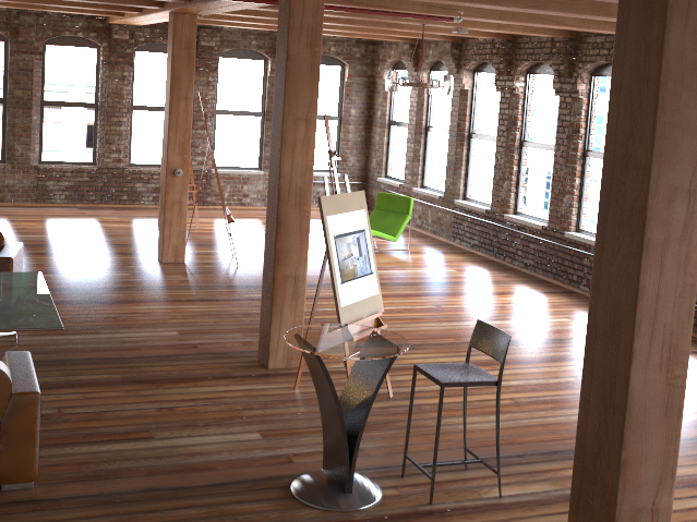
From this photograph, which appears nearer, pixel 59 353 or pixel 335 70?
pixel 59 353

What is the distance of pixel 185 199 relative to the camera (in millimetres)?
11963

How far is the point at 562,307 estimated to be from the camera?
1110 centimetres

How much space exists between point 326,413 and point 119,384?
2323mm

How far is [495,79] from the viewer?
13.7m

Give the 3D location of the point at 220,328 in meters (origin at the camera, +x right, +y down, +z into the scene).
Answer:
(-1.20, 0.63, 9.18)

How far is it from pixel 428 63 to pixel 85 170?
19.7 feet

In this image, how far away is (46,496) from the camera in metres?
5.45

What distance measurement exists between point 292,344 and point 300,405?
1880mm

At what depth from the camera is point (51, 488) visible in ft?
18.2

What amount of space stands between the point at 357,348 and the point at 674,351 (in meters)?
2.03

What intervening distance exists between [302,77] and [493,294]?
4801mm

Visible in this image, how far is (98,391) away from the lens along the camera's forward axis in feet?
23.6

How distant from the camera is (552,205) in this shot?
12.5 metres

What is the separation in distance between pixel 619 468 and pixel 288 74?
15.2 ft

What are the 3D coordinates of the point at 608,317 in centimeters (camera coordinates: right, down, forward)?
(104, 22, 389)

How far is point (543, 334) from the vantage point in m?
9.85

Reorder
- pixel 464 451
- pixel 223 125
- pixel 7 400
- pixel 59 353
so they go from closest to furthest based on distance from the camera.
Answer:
pixel 7 400, pixel 464 451, pixel 59 353, pixel 223 125

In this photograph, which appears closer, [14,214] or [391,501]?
[391,501]

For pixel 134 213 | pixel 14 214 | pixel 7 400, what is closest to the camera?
pixel 7 400

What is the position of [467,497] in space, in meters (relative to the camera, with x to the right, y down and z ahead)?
(0.70, 1.39, 5.85)

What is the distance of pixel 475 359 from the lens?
8.77 m

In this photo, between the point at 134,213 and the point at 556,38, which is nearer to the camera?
the point at 556,38
